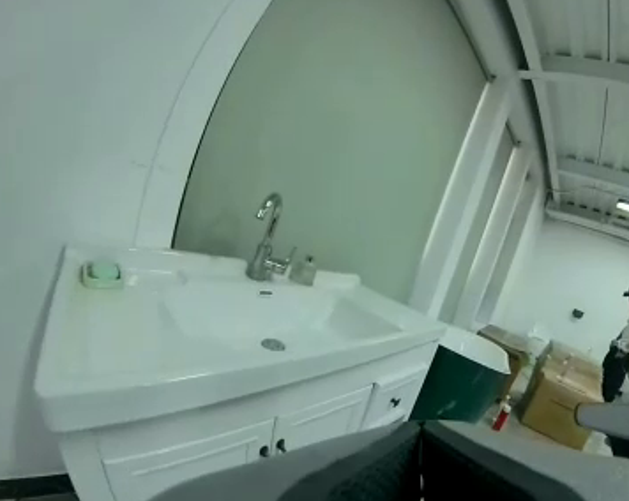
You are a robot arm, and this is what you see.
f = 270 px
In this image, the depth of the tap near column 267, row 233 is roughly 0.85 meters.
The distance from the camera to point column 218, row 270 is 0.82 meters.
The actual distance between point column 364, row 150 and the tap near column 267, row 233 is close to 0.69 meters.
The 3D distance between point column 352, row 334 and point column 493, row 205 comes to 2.42 meters.
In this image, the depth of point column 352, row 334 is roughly 0.90 meters.
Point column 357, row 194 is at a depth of 1.31 meters.
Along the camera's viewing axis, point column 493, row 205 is 2.40 meters out.
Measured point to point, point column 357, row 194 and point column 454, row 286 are 1.64 meters apart.
